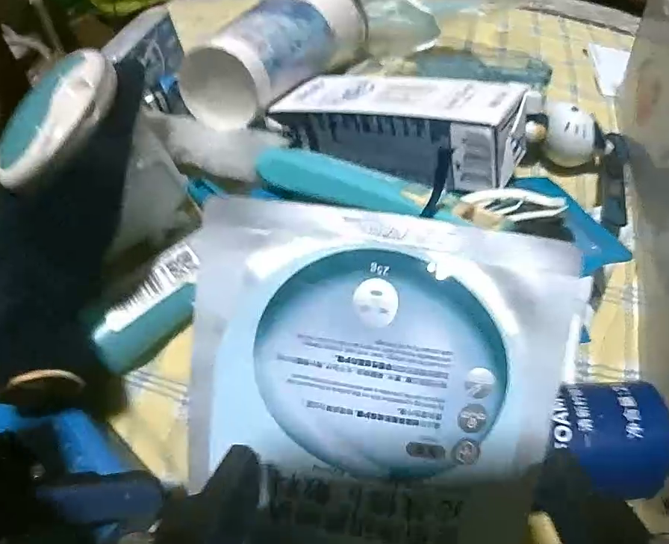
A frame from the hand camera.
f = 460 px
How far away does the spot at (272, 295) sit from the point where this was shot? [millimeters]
137 mm

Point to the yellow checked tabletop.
(591, 56)

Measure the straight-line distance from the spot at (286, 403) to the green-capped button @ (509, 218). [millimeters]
Not in this picture

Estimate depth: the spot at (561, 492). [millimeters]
84 mm

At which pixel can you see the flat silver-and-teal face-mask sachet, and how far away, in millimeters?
(382, 347), 130 mm

